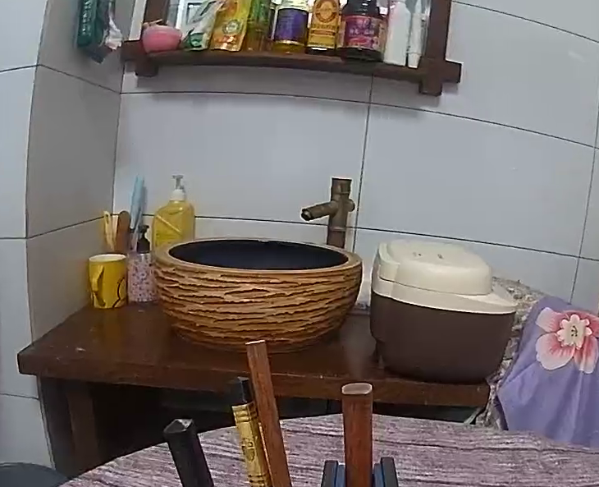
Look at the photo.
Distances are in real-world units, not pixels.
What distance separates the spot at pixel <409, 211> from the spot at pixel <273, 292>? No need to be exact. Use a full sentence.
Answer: The Euclidean distance from the spot at pixel <409, 211> to the spot at pixel <273, 292> measures 21 inches.
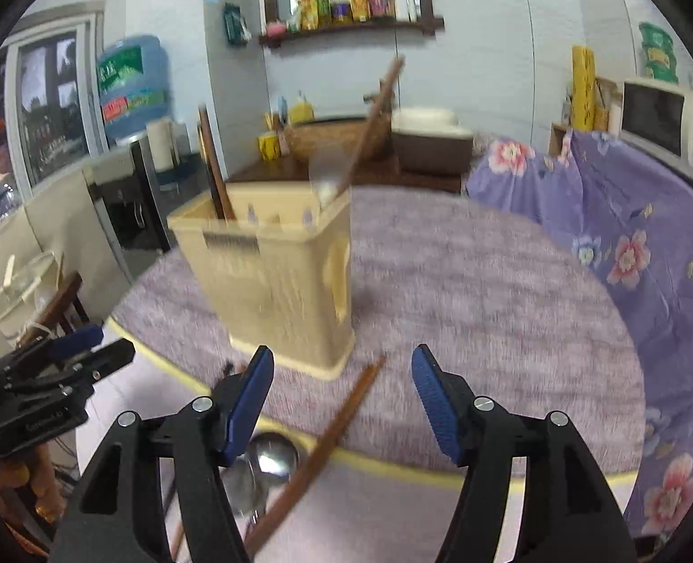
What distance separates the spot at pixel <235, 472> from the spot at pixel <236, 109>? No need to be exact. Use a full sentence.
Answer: The Euclidean distance from the spot at pixel <235, 472> to the spot at pixel <236, 109> measures 44 inches.
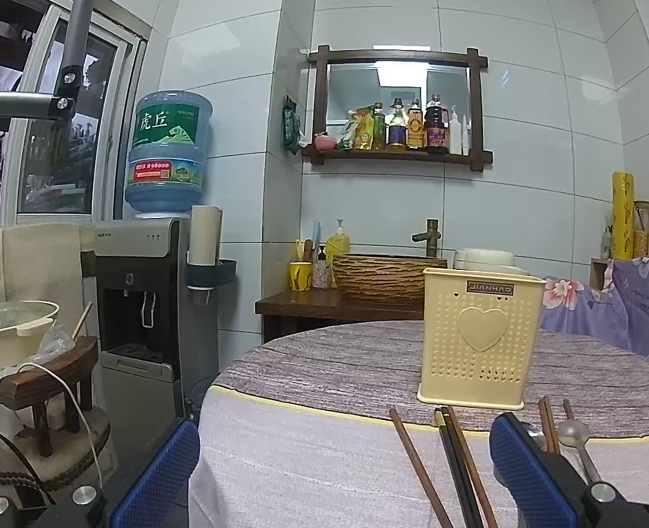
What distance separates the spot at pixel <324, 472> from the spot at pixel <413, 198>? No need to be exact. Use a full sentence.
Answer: The Euclidean distance from the spot at pixel <324, 472> to the spot at pixel <413, 198> measures 51 inches.
